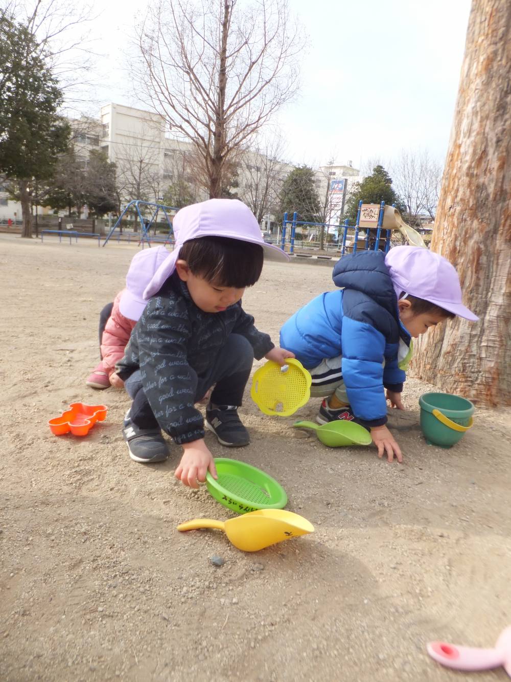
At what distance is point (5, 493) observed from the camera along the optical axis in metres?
1.48

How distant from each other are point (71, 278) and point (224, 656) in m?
6.42

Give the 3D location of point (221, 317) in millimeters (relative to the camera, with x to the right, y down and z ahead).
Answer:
(-132, -88, 1841)

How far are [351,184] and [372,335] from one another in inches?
1120

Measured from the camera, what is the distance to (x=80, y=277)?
22.7 ft

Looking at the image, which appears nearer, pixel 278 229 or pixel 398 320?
pixel 398 320

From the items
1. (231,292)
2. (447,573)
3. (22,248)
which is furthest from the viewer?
(22,248)

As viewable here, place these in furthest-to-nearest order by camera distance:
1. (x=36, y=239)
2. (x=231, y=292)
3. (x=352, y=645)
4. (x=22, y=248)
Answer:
(x=36, y=239) > (x=22, y=248) > (x=231, y=292) > (x=352, y=645)

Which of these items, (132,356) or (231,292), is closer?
(231,292)

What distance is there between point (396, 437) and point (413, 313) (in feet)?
1.82

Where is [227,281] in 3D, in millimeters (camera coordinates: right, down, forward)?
(-88, -188, 1527)

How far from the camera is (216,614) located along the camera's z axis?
1.10 meters

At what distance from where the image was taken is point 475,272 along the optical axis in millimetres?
2412

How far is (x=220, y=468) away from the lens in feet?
5.39

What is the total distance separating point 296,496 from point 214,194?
36.1 ft

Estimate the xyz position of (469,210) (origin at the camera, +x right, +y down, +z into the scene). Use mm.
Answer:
(1065, -652, 2398)

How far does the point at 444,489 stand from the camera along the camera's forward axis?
1740 mm

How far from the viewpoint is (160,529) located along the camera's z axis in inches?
54.1

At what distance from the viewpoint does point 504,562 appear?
1.36m

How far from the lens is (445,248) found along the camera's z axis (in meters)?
2.51

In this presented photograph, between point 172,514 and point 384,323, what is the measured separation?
3.55 ft

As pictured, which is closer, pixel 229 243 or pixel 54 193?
pixel 229 243

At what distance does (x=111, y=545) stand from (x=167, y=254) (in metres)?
1.43
